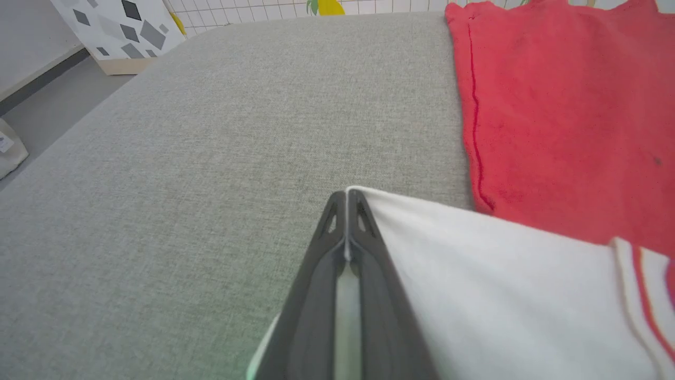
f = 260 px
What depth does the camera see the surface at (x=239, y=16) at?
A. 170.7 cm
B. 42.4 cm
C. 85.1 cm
C
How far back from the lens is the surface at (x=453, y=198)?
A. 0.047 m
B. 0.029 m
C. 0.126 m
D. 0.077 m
C
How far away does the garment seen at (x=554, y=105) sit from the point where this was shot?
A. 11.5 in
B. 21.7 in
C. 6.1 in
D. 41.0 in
C
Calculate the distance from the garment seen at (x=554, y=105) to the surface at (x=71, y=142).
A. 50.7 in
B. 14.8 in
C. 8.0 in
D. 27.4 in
B
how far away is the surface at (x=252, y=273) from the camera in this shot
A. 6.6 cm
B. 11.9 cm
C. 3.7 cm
B
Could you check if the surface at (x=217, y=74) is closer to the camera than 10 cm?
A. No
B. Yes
A
